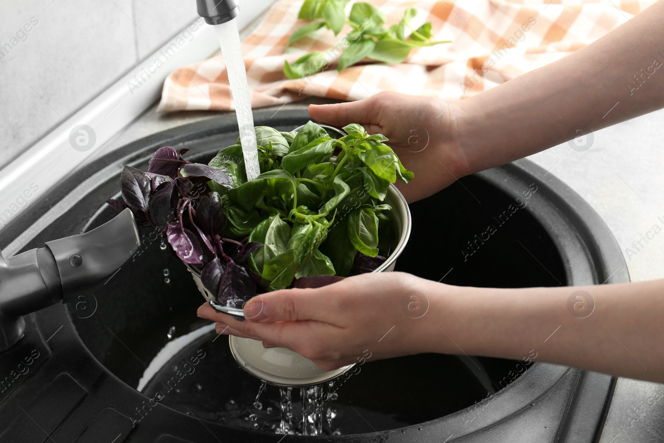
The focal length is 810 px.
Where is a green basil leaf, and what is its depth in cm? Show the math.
Position in the image: (339, 248)
Endpoints: (335, 218), (342, 276)
Apparent size = √((342 − 335)² + (276 − 218)²) = 58 px
Real size ≈ 4.5 cm
Depth = focal length × real size / apparent size = 810 × 4.5 / 58 = 62.8 cm
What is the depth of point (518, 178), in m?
0.805
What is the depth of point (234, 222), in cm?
61.1
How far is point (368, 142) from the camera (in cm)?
61.0
